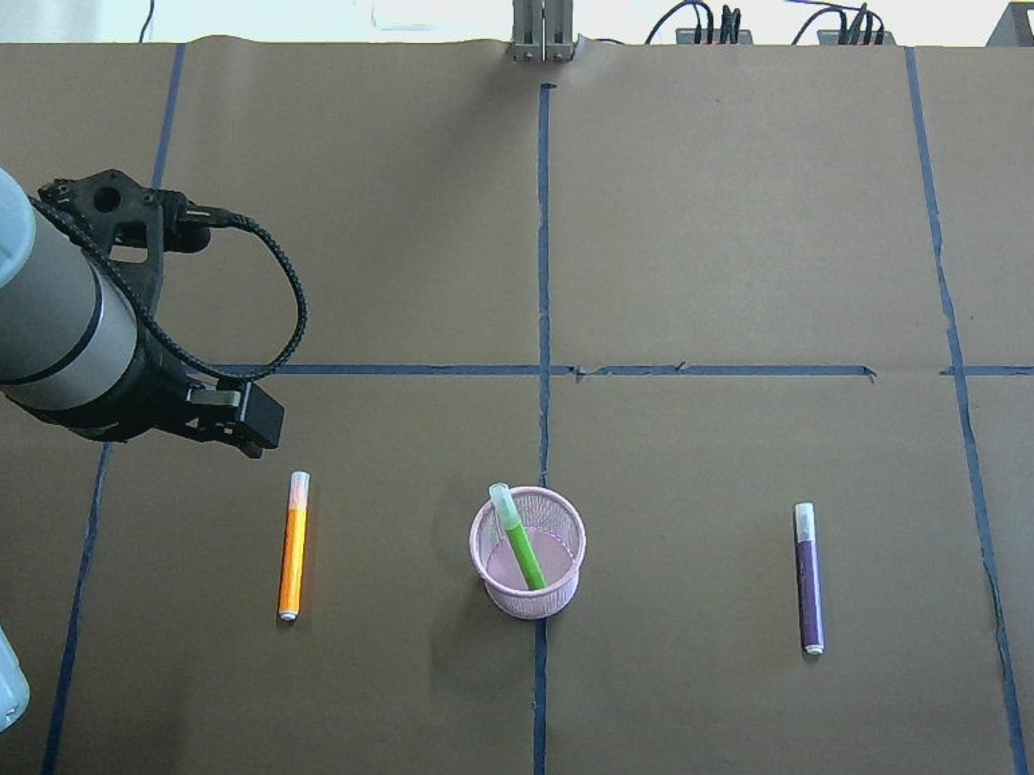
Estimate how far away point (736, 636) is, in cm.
81.0
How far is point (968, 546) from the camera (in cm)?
83.8
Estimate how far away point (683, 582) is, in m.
0.826
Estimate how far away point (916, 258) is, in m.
0.942
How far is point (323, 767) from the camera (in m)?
0.767
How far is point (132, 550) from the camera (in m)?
0.829
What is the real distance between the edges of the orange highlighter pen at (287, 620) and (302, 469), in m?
0.137
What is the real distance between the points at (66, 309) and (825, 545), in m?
0.636
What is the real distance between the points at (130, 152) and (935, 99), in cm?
86.1
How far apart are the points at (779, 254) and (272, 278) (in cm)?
50.8
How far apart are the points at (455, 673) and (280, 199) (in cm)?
52.5
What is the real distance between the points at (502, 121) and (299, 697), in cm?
62.3
